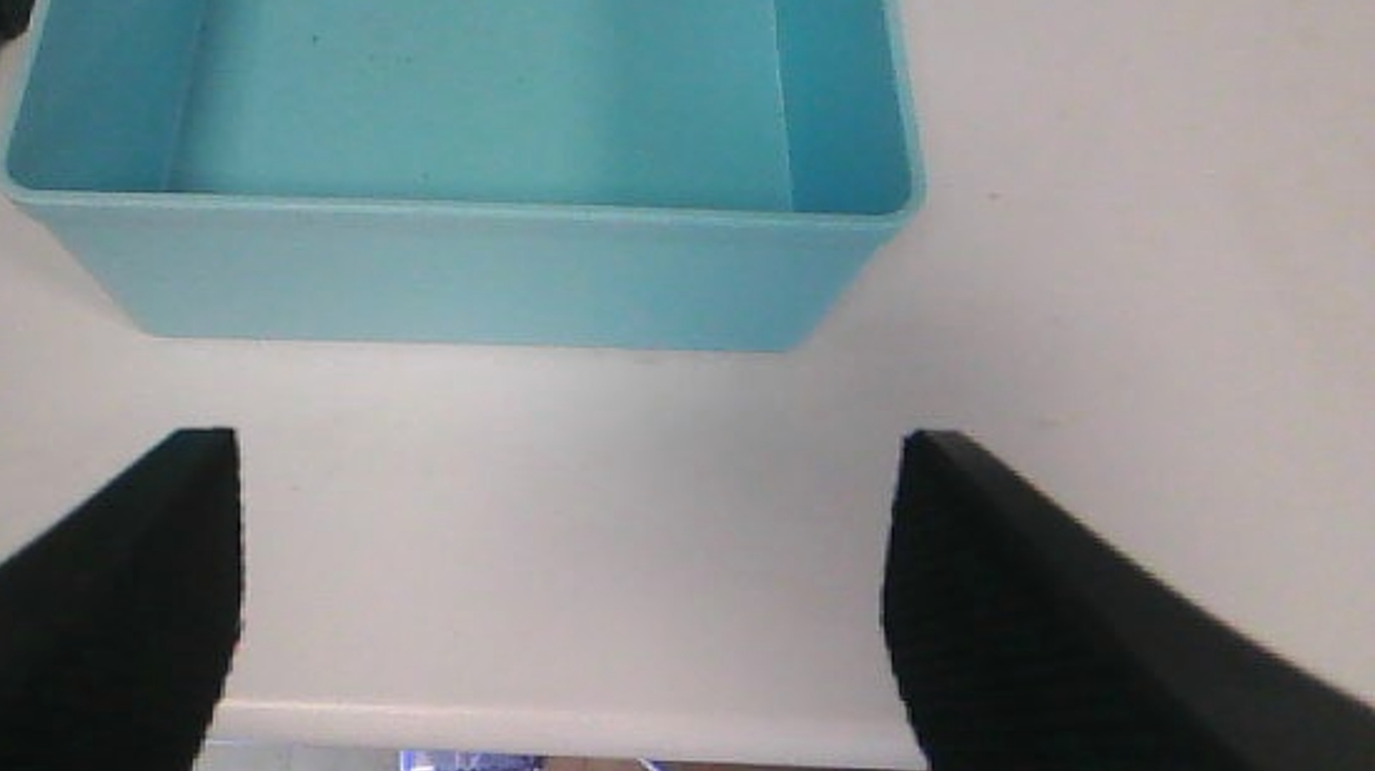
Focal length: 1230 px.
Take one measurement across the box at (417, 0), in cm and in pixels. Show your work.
Physical size ≈ 23.4 cm
Edges: (41, 0), (890, 0)
Size in pixels = 890 − 41 = 849 px
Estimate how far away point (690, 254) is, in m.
0.331
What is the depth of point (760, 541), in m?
0.376
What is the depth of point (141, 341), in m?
0.400
